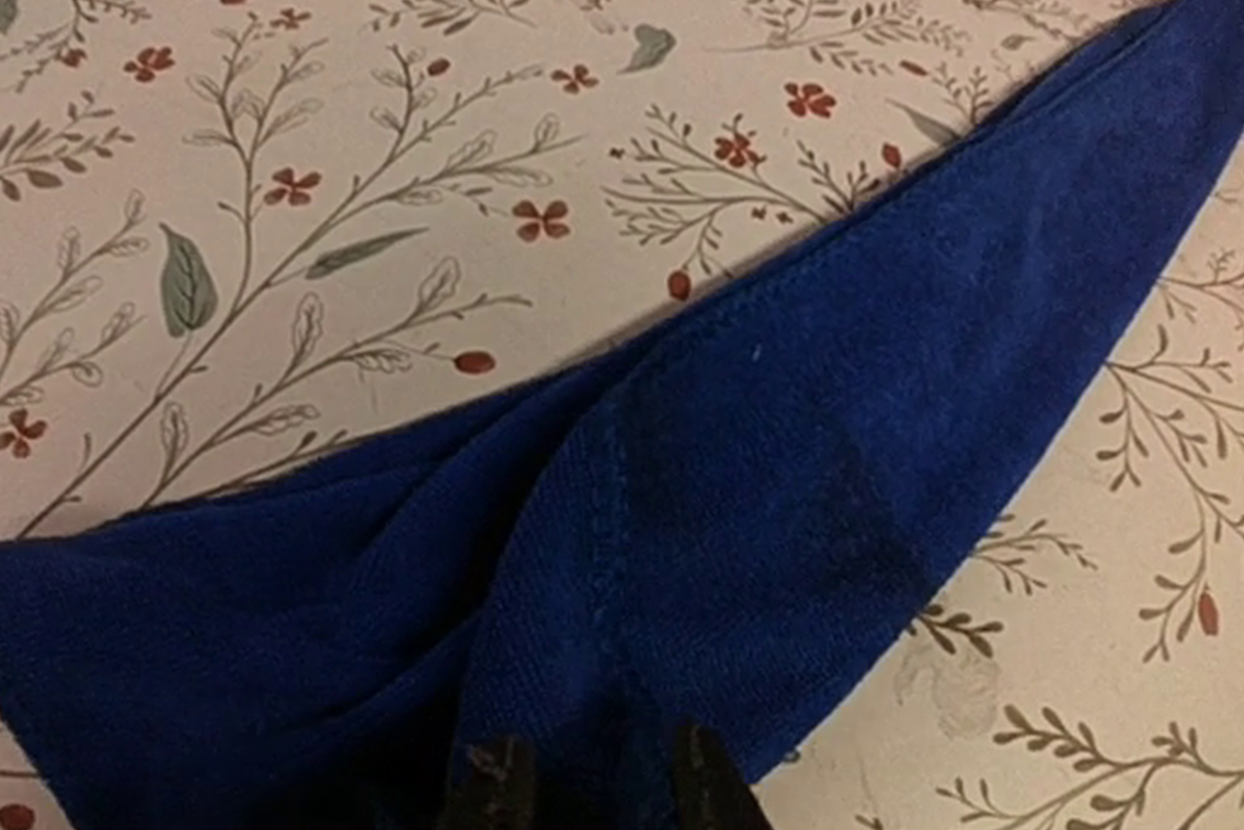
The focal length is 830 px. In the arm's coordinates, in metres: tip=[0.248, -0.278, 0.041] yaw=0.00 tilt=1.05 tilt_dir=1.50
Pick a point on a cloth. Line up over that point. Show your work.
Cloth: at (634, 544)
Spot straight below the gripper: (590, 773)
Gap right in the image ≈ 0.008 m
Gap up in the image ≈ 0.038 m
Image right, in the arm's axes = (cos(yaw), sin(yaw)) = (cos(0.00), sin(0.00)) = (1.000, 0.000)
Image up, in the arm's axes = (-sin(yaw), cos(yaw)) = (0.000, 1.000)
Move = gap right × image right + gap up × image up = 0.008 × (1.000, 0.000) + 0.038 × (0.000, 1.000) = (0.008, 0.038) m
Target = tip + move = (0.248, -0.278) + (0.008, 0.038) = (0.256, -0.240) m
Distance to move = √(0.008² + 0.038²) = 0.039 m
Lined up before moving (within 0.02 m)? 0.039 ≥ 0.02, so no
